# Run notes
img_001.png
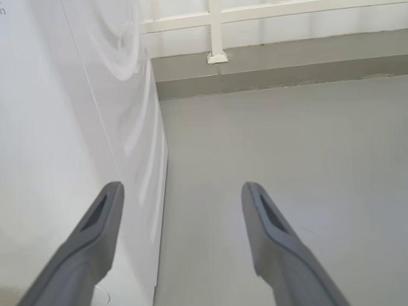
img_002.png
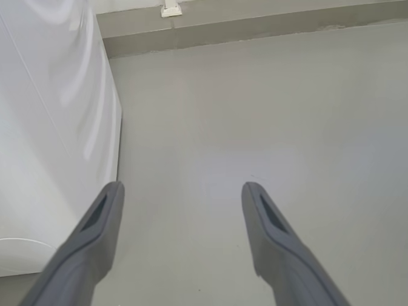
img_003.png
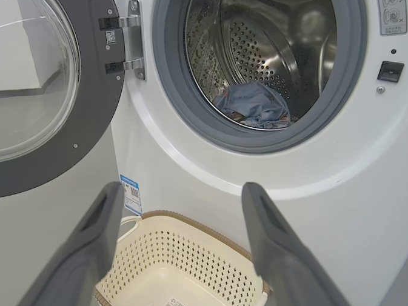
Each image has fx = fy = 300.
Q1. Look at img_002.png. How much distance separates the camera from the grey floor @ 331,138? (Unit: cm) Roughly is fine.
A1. I'd say 63 centimeters.

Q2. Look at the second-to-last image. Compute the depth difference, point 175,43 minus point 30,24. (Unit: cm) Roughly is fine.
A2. Around 66 centimeters deeper.

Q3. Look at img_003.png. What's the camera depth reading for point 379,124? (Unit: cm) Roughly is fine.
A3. Approximately 37 centimeters.

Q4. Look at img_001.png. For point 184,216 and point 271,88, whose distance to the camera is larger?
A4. It would be point 271,88.

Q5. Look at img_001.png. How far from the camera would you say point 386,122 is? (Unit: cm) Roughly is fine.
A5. Maybe 78 centimeters.

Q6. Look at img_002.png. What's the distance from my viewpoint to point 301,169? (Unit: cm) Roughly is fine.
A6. Roughly 57 centimeters from the viewpoint.

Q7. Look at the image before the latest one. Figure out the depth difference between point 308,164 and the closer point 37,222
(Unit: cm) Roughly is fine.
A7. Point 308,164 sits 25 centimeters further back.

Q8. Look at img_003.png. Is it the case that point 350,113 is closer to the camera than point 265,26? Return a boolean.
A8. True

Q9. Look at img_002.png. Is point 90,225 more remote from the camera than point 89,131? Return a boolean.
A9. False

